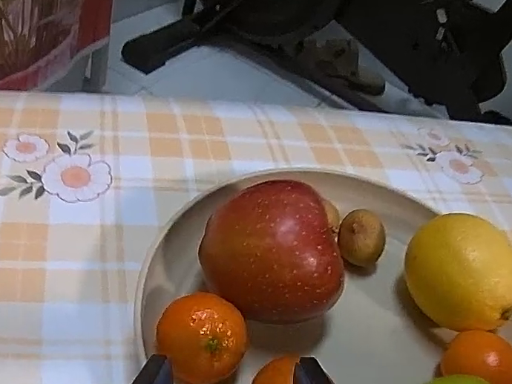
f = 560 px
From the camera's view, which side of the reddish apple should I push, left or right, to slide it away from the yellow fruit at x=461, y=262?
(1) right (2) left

(1)

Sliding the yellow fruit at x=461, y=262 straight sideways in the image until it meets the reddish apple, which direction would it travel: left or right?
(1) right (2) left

(2)

